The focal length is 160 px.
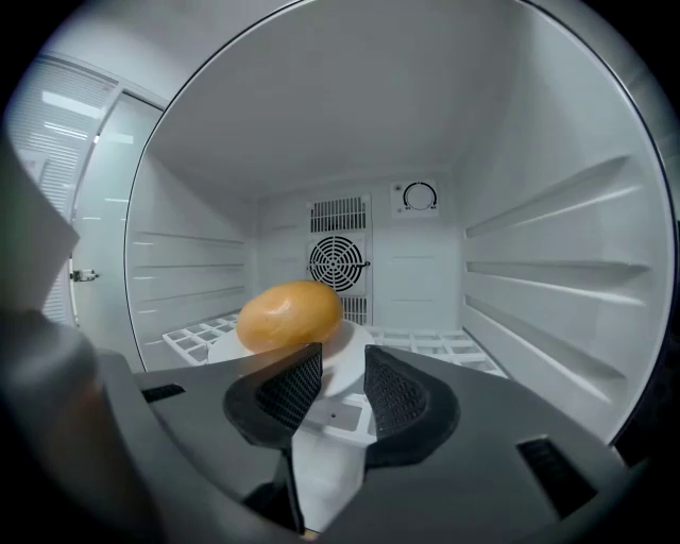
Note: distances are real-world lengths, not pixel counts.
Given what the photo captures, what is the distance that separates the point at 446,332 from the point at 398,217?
0.559ft

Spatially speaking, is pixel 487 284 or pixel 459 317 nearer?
pixel 487 284

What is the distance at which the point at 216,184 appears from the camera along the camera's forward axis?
0.201m

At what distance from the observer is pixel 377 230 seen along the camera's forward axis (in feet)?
0.728

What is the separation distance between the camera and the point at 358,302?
231 millimetres

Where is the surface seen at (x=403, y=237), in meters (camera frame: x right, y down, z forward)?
(0.085, -0.041, 0.211)

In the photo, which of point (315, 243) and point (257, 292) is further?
point (257, 292)

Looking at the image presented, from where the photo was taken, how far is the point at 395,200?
0.213m

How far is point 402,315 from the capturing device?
0.215 meters

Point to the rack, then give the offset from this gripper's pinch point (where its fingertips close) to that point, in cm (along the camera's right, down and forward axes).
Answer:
(202, 338), offset (-16.6, 3.6, 4.6)

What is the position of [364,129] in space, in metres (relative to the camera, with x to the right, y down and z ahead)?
(0.023, -0.138, 0.131)

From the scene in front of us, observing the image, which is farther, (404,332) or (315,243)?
(315,243)

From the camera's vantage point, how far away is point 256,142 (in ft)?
0.467

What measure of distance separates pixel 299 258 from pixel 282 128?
0.607 feet

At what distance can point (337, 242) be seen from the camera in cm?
23.5

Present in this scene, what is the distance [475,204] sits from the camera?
0.142 meters

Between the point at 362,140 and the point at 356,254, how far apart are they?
0.143 meters

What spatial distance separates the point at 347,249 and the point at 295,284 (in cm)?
11.3
